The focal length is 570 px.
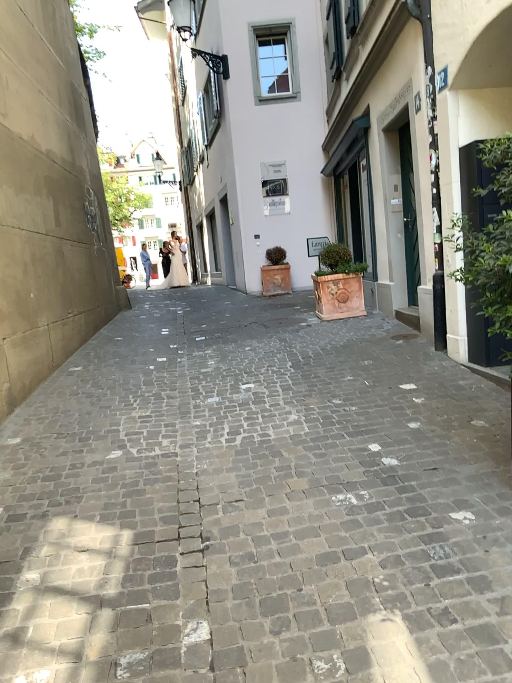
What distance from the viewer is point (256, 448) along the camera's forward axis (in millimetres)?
3381

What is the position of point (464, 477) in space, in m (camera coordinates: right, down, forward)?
(1.00, 0.67, 2.74)

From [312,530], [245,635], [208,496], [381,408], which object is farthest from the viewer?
[381,408]

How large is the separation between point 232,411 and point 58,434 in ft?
3.90

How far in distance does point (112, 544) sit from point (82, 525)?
242 mm

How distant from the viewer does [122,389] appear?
483cm

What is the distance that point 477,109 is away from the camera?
440 cm

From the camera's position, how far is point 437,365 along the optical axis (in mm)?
4609

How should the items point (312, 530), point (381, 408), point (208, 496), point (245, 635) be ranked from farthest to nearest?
point (381, 408)
point (208, 496)
point (312, 530)
point (245, 635)

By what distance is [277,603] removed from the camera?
2.04m

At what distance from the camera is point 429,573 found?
6.84ft

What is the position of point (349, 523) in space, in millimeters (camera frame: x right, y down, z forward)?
(402, 798, 2477)

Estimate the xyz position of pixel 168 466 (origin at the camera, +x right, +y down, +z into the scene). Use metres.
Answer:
(-0.51, 0.73, 3.24)

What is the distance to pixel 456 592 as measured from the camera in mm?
1972

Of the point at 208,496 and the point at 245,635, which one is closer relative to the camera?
the point at 245,635

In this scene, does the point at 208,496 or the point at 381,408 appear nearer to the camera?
the point at 208,496

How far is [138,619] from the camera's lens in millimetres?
2018

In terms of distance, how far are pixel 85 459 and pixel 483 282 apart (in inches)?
95.4

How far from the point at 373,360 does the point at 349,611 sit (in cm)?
320

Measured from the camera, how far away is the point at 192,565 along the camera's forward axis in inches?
90.8

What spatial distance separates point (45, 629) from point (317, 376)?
305cm

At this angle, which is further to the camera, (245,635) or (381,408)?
(381,408)

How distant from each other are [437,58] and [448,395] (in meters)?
2.62
